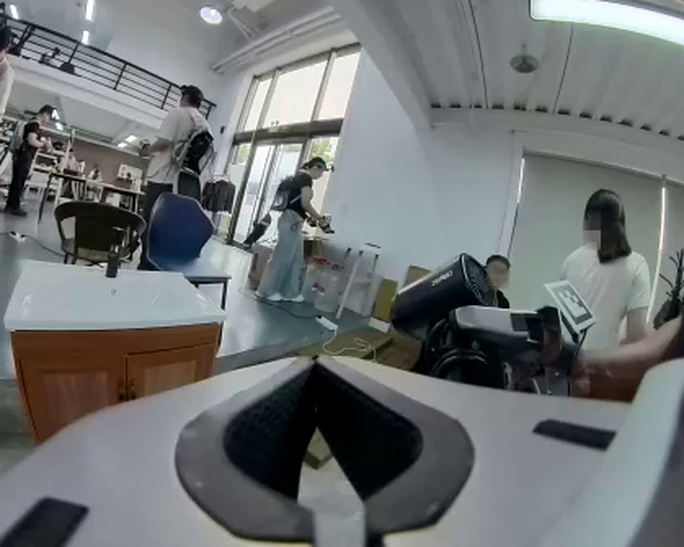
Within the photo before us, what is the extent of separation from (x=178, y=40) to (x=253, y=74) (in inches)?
87.24

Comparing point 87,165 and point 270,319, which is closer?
point 270,319

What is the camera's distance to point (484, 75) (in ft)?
5.62

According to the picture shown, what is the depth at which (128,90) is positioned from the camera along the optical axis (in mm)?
3409

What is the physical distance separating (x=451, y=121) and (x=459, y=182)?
28.94 inches

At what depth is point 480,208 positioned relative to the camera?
2.41 metres

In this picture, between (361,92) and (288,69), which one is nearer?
(361,92)

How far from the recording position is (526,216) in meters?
2.22

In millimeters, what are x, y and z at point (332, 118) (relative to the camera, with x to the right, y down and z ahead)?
(-112, -2613, 3652)

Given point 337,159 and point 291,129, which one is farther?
point 291,129

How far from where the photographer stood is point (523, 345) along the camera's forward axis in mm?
217

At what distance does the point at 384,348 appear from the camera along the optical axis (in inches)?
96.61

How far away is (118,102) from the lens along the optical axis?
3.31m

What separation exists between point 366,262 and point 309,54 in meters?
4.66

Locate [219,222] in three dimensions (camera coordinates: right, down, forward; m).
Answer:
(-2.828, -1.120, 5.171)

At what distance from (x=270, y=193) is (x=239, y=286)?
2.47m

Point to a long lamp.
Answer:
(624,12)

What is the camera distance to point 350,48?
3436mm
